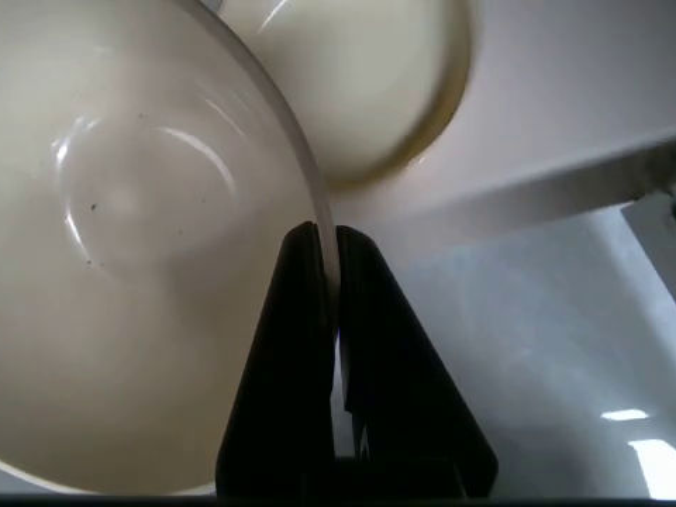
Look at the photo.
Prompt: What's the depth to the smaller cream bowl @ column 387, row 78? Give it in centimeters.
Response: About 23.5cm.

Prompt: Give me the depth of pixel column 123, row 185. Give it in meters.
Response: About 0.159m.

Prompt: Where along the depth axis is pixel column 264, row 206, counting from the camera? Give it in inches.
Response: About 5.7in.

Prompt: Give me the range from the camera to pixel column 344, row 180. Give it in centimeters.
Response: About 24.2cm.

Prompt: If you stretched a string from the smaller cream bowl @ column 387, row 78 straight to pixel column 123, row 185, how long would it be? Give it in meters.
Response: About 0.142m.

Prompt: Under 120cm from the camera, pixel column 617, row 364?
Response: Yes.

